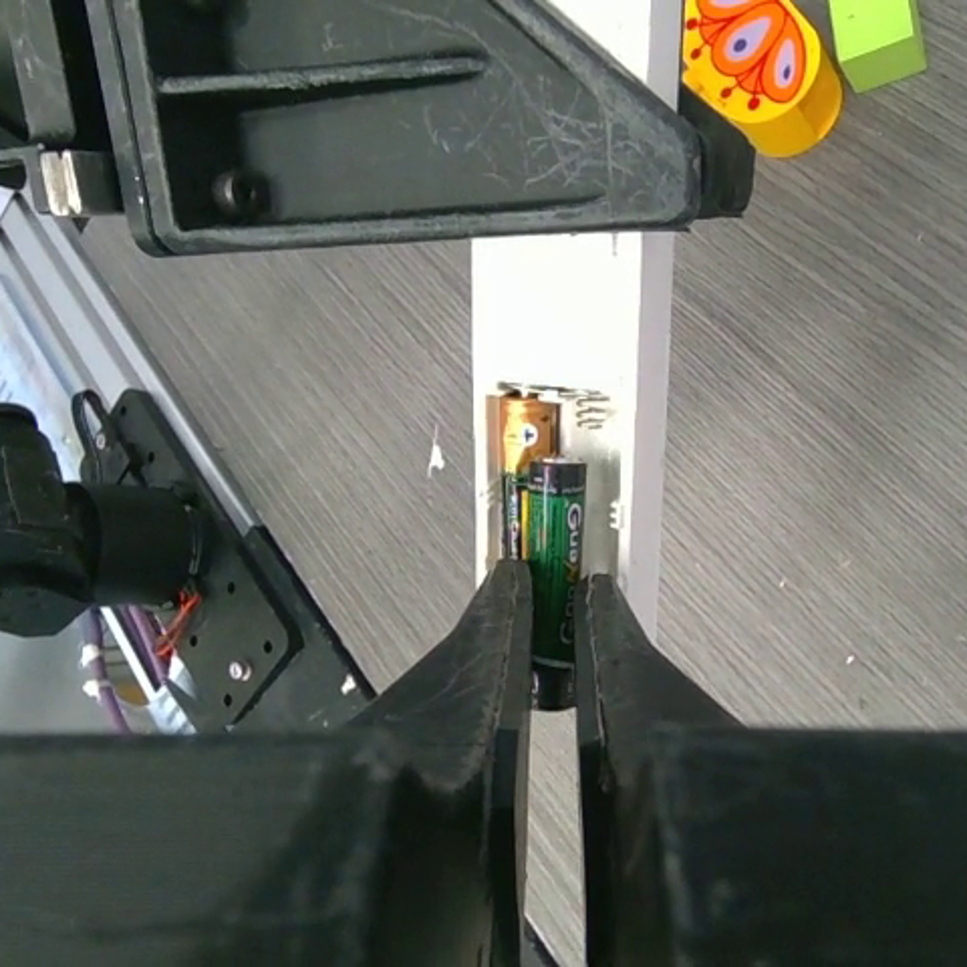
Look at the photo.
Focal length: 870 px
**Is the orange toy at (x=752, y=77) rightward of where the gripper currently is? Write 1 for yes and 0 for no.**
1

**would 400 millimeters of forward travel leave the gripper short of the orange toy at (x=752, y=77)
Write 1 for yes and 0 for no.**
0

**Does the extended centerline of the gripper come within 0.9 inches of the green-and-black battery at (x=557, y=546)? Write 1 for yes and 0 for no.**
1

